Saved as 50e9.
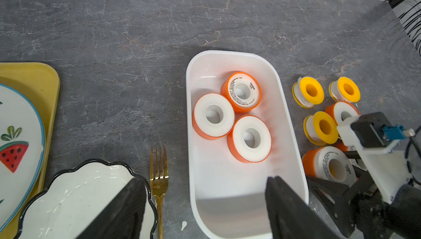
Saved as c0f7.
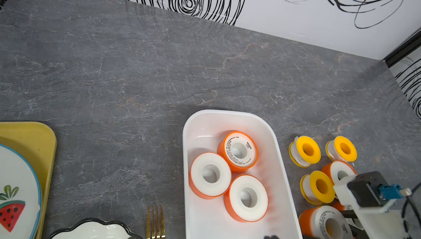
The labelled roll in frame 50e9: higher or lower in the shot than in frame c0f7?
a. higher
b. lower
a
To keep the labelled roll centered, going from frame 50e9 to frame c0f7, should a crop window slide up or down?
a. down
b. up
a
